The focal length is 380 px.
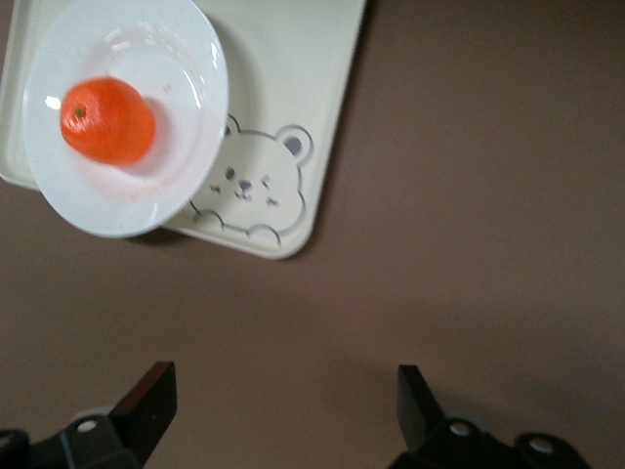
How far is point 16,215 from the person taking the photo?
16.58 inches

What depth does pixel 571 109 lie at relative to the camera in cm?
26.2

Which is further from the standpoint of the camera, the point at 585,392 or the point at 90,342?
the point at 90,342

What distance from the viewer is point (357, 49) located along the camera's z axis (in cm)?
30.6

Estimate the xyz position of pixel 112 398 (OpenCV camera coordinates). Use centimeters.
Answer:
(-20.4, 16.4, 37.8)

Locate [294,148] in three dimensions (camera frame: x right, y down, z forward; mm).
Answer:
(-17, -74, 320)

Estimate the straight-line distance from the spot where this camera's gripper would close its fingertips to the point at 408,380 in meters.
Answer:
0.05

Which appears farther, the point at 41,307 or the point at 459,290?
the point at 41,307

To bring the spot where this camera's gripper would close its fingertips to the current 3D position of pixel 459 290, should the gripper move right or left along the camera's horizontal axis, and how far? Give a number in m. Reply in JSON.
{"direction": "right", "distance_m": 0.119}

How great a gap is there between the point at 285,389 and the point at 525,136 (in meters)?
0.28

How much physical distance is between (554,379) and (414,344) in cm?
9.8

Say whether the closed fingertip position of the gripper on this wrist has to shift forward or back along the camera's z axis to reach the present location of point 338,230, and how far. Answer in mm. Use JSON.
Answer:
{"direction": "forward", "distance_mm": 147}

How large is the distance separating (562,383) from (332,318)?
17.1cm

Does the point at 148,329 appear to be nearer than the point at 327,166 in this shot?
No

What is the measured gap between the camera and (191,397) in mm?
352

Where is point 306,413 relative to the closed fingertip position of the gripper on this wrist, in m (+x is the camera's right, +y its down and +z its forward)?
(0.003, 0.091, 0.155)

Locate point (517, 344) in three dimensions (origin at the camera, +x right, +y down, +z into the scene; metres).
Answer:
(0.147, 0.079, 0.272)

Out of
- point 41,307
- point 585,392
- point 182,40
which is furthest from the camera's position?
point 41,307

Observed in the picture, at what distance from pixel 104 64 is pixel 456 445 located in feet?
1.40

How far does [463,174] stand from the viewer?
0.28 m

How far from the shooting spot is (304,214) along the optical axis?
0.32 metres

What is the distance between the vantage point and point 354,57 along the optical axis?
0.31m

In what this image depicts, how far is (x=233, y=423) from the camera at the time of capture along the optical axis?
0.34 metres

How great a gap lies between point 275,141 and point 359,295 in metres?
0.15

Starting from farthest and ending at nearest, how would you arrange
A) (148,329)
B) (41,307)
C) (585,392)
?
1. (41,307)
2. (148,329)
3. (585,392)

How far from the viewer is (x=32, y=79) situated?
0.38 meters

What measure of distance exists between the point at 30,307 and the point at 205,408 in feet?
0.77
